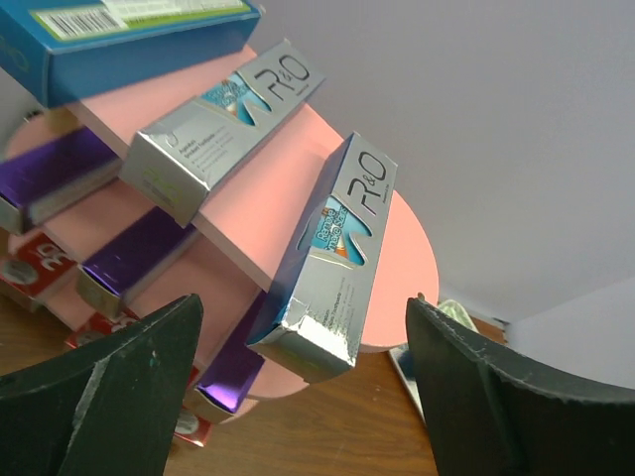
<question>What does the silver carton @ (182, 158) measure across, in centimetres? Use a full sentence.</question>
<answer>The real-world width of the silver carton @ (182, 158) is close to 4.7 centimetres.</answer>
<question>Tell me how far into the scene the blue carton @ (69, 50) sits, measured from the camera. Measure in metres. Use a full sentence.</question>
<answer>The estimated depth of the blue carton @ (69, 50) from the camera is 0.197 metres.</answer>
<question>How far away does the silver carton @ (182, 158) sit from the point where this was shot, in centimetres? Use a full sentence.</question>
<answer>The camera is separated from the silver carton @ (182, 158) by 20.0 centimetres.</answer>
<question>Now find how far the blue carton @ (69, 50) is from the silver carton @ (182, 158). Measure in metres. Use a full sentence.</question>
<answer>The 3D distance between the silver carton @ (182, 158) and the blue carton @ (69, 50) comes to 0.079 metres.</answer>
